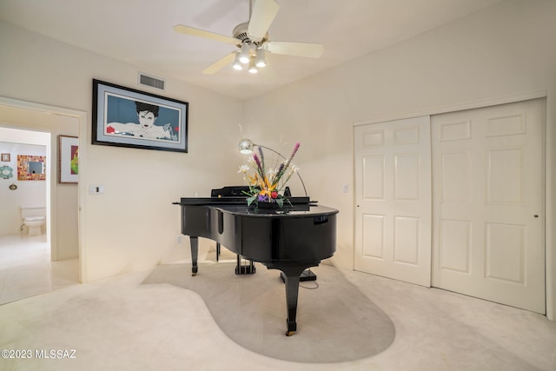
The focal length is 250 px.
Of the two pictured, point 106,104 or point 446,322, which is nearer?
point 446,322

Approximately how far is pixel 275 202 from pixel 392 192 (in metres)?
1.58

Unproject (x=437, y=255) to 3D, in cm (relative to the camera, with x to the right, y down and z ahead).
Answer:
(176, 77, 273)

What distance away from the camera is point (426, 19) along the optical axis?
2.49m

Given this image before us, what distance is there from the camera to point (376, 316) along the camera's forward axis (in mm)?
2148

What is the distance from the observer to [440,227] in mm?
2703

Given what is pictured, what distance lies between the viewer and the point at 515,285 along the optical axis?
7.47 feet

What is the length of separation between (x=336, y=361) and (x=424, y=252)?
5.85ft

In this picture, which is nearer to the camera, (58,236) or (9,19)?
(9,19)

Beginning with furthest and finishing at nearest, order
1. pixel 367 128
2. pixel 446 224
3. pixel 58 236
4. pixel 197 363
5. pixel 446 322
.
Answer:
pixel 58 236, pixel 367 128, pixel 446 224, pixel 446 322, pixel 197 363

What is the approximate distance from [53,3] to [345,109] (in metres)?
3.18

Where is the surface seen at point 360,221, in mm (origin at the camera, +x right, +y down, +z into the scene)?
(1085, 482, 3273)

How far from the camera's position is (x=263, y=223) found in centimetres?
181

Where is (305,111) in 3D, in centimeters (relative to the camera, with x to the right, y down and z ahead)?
(42, -113, 379)

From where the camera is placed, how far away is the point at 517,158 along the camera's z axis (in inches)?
89.6

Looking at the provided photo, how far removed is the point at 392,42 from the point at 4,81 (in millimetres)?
4090

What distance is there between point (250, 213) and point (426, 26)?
269 cm

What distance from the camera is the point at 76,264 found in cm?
362

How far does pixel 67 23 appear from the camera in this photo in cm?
244

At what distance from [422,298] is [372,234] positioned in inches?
35.0

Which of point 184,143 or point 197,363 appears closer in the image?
point 197,363

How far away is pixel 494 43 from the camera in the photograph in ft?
7.65

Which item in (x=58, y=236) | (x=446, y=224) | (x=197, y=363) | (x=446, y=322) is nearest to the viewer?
(x=197, y=363)
